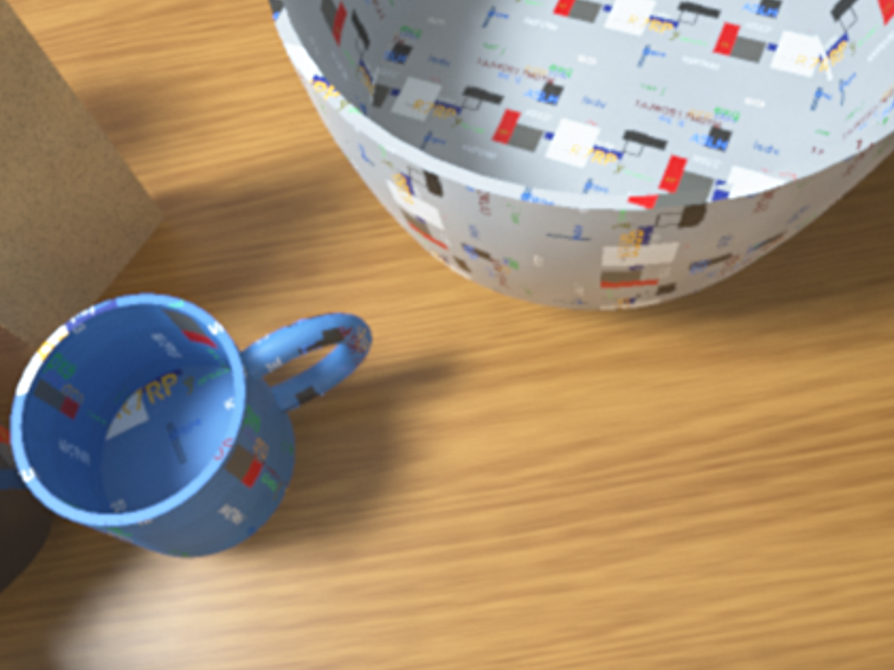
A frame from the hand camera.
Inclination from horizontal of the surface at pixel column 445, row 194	86 deg
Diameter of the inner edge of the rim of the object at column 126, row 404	6.5 centimeters
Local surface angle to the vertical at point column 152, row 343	0 deg
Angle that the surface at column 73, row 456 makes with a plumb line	0 deg
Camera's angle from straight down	24 deg
